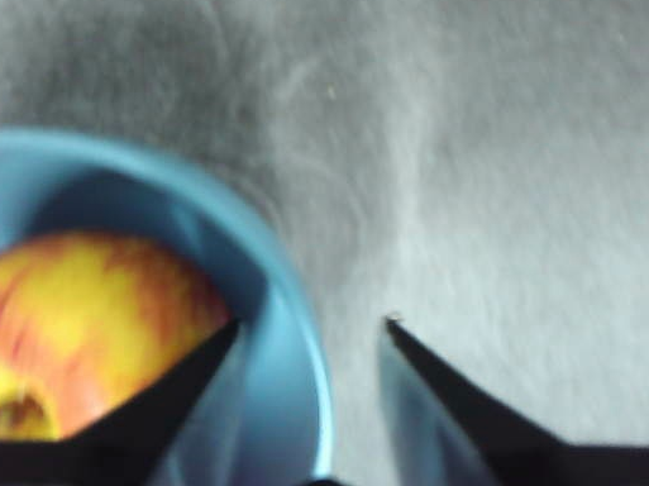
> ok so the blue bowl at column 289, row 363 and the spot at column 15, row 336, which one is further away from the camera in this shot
blue bowl at column 289, row 363
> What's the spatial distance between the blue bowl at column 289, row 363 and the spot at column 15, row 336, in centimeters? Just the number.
6.4
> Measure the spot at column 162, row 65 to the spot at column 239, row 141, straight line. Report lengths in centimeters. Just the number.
3.0
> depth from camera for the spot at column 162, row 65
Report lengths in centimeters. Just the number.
15.7
